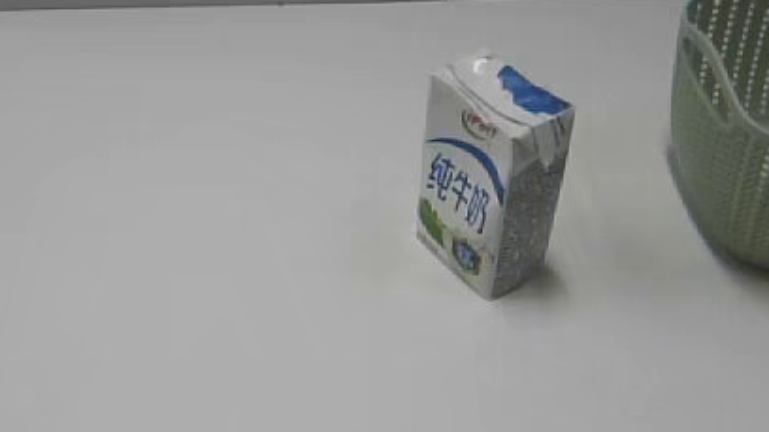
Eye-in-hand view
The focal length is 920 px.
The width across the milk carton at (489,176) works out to 7cm.
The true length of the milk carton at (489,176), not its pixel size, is 12cm.
